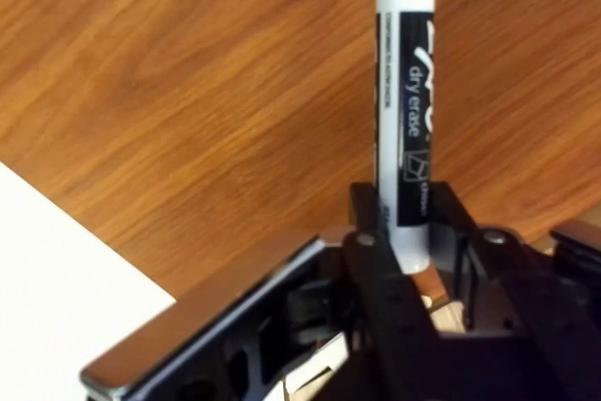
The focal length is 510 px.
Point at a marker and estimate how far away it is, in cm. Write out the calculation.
Position in the image: (400, 52)
Edges: (375, 89), (432, 89)
Apparent size = 432 - 375 = 57 px
Actual size: about 1.7 cm
Distance = focal length * actual size / apparent size = 510 * 1.7 / 57 = 15.2 cm
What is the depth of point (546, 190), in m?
0.281
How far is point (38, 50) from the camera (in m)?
0.221
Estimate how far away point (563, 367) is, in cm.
8.1
